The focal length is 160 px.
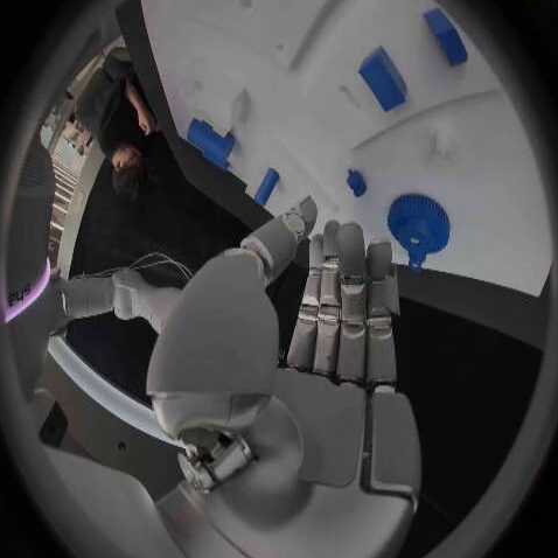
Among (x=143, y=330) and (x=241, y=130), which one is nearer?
(x=241, y=130)

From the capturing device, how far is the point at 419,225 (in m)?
0.10

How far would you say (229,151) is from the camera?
187 millimetres

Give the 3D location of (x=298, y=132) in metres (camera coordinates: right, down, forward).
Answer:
(0.018, -0.109, 0.123)

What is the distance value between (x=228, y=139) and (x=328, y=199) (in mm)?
145

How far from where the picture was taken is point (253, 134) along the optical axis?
0.16m

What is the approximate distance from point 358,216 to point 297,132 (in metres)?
0.11

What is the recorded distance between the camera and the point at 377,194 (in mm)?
127

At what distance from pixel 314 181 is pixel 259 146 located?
0.08 meters

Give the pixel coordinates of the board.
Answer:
[291, 69]

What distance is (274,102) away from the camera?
104 mm

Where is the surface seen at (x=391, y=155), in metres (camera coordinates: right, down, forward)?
(0.083, -0.073, 0.085)

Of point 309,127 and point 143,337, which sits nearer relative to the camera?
point 309,127

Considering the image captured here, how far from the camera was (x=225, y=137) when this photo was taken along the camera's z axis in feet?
0.55

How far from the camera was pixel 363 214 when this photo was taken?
167 mm

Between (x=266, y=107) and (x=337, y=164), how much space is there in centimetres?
7.9

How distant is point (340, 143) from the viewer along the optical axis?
0.11 meters

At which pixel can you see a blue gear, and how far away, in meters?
(419, 224), 0.098 meters
